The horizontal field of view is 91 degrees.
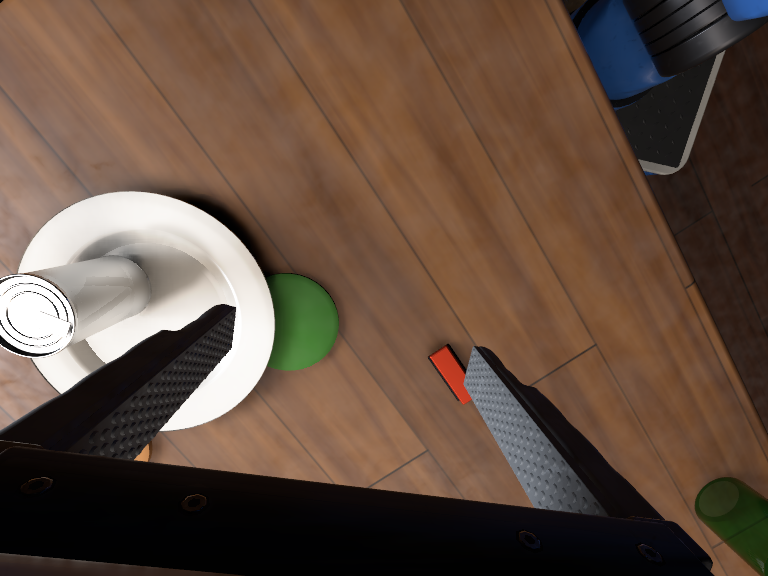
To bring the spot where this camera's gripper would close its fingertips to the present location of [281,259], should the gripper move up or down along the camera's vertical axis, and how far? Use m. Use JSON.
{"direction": "up", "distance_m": 0.063}

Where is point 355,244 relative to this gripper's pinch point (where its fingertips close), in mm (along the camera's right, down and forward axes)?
(-15, -79, 201)

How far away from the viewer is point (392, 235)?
0.406 meters

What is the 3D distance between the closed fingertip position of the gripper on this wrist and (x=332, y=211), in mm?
226

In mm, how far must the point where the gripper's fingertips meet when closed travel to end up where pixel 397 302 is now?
220

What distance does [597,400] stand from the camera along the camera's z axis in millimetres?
465

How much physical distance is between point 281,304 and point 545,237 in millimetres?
300

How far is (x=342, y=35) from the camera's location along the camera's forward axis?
36.2 centimetres

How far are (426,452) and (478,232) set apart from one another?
0.275m

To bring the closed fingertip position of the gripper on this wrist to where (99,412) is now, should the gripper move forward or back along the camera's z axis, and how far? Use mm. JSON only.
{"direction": "back", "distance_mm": 109}

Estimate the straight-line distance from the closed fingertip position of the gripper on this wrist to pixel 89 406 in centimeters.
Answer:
12.4

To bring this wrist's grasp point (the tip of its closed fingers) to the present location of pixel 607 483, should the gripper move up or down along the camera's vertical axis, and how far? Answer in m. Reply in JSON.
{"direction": "down", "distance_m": 0.023}

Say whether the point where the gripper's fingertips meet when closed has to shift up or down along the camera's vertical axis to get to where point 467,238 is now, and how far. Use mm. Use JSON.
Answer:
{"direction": "up", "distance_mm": 86}

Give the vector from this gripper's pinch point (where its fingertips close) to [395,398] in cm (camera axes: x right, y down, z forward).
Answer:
(3.0, 9.9, 24.3)

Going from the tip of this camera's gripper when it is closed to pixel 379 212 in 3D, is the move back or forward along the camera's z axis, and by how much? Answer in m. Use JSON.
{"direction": "forward", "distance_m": 0.195}

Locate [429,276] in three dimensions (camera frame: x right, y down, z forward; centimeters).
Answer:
(5.1, -1.3, 41.8)

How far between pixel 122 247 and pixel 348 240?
0.760 ft

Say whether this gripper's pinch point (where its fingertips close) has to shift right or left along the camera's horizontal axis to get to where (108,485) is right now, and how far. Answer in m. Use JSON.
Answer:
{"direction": "left", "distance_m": 0.030}

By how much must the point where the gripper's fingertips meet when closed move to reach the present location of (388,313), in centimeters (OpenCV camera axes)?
(2.1, -0.3, 21.9)

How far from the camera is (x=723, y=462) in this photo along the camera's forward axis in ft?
1.629
